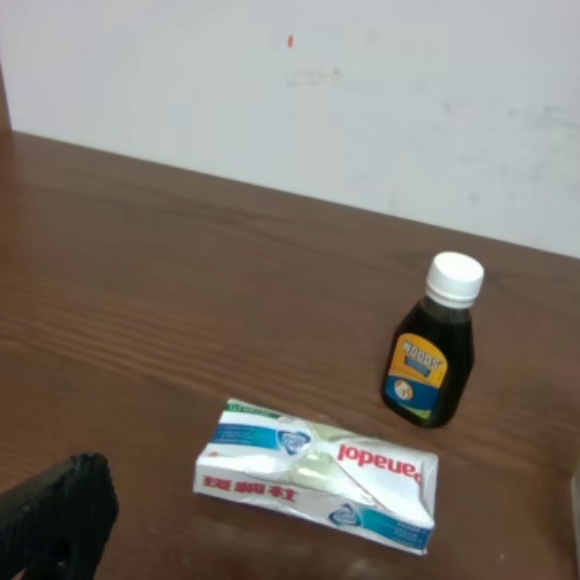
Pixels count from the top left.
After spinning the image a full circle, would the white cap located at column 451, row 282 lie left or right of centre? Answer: Right.
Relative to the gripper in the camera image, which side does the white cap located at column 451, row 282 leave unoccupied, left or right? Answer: Left.
